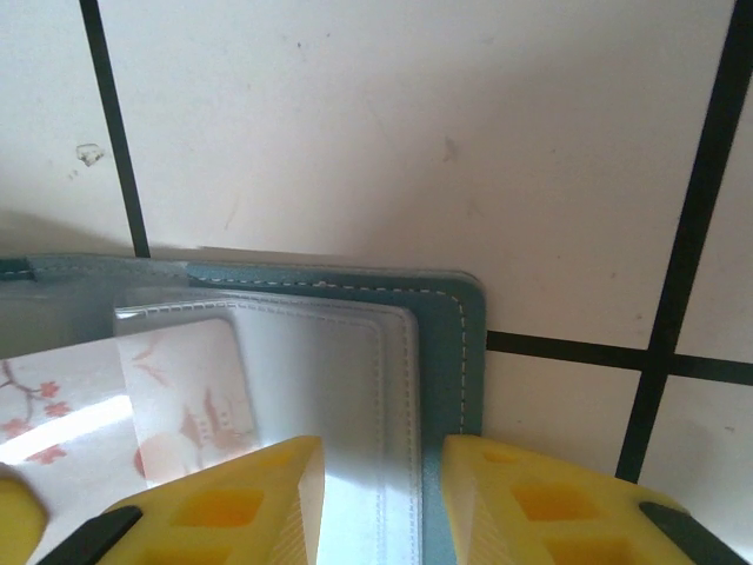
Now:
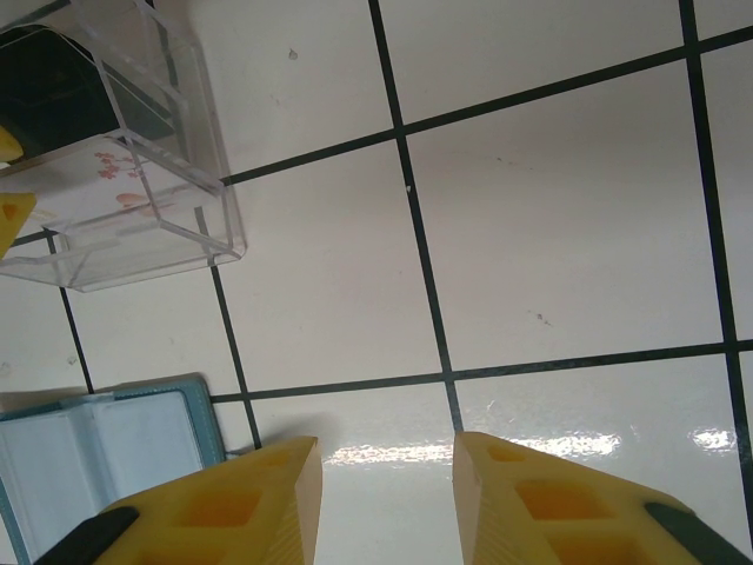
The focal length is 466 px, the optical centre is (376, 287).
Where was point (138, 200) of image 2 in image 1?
out of view
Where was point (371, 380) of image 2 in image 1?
out of view
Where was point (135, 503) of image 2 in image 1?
on the gripper
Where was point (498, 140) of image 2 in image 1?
out of view
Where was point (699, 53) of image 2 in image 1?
out of view
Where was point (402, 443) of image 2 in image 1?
out of view
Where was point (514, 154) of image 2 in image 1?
out of view
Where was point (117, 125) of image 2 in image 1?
out of view
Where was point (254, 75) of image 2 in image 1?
out of view
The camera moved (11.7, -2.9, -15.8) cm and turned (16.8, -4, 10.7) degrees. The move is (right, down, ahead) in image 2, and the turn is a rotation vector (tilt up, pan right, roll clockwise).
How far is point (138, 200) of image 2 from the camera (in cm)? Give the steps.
Match in image 1: out of view, so can't triangulate
Depth by eye ≈ 20.1 cm
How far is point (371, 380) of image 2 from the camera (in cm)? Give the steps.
Match in image 1: out of view, so can't triangulate
Depth by eye ≈ 20.3 cm
